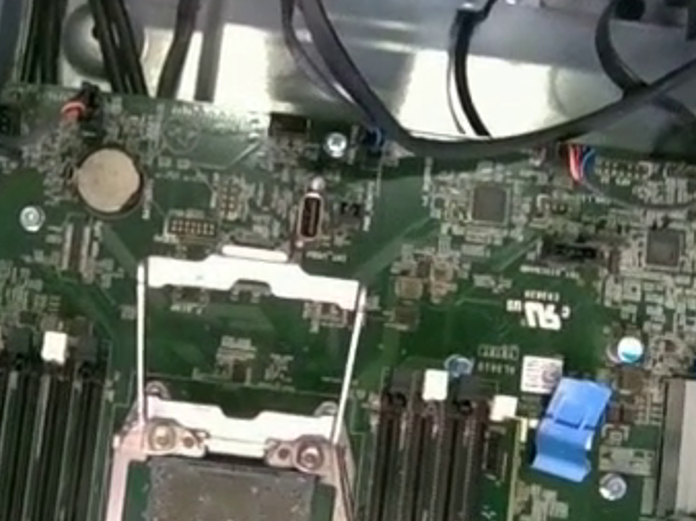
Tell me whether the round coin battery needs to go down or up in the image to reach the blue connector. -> down
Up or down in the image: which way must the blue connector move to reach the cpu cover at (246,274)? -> up
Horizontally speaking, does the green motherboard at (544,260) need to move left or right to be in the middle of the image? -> left
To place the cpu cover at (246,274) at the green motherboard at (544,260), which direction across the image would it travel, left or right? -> right
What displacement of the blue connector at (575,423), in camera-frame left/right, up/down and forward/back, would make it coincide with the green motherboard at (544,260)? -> left: 0.008 meters, up: 0.052 meters and forward: 0.007 meters
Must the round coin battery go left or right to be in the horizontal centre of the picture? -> right
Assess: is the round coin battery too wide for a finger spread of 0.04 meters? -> no
